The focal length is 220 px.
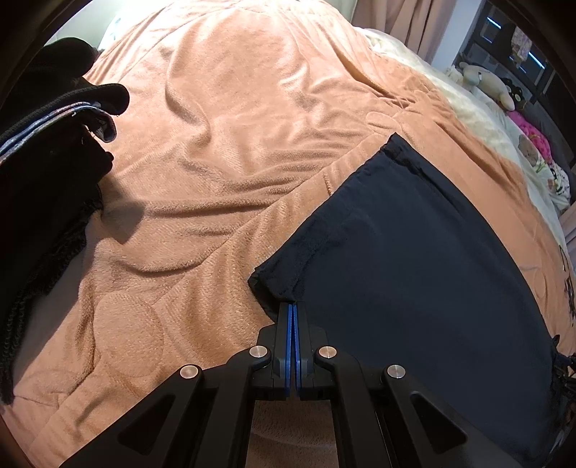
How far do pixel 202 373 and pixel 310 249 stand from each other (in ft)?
0.330

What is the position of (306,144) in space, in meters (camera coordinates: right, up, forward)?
(0.018, 0.104, 0.202)

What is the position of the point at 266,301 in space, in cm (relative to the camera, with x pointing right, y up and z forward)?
(-1.2, -2.9, 12.3)

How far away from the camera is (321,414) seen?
0.092 m

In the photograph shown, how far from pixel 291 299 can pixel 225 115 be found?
205 millimetres

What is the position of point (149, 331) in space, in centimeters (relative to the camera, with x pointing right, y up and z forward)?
(-7.4, -4.3, 9.6)

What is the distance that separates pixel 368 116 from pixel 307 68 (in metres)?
0.115

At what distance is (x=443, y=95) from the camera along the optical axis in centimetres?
38.2

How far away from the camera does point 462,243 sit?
175 millimetres

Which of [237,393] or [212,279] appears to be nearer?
[237,393]

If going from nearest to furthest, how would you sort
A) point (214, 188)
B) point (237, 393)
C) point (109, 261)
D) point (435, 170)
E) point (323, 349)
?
1. point (237, 393)
2. point (323, 349)
3. point (109, 261)
4. point (214, 188)
5. point (435, 170)

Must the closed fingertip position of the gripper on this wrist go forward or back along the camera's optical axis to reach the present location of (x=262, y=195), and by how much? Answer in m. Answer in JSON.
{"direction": "forward", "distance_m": 0.026}

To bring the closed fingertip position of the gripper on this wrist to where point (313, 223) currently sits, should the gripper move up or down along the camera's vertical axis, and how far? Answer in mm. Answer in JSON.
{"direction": "up", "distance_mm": 53}

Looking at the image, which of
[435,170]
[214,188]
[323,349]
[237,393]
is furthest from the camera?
[435,170]

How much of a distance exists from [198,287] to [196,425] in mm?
79

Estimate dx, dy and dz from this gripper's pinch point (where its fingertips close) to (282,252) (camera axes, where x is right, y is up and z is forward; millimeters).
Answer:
(-3, 33, 7)

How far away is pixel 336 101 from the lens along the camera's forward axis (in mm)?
251

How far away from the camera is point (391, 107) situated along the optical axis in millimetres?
274

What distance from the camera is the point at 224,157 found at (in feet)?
0.549

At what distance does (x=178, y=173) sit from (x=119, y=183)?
5.7 centimetres

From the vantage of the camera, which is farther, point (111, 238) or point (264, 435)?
point (111, 238)

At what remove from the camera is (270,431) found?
8.4 centimetres

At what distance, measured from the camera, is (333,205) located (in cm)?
16.2

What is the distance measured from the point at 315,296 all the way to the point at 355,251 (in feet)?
0.144

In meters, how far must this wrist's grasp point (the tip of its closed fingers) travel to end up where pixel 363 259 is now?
0.062

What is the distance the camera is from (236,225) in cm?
14.2

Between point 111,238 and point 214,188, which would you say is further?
point 214,188
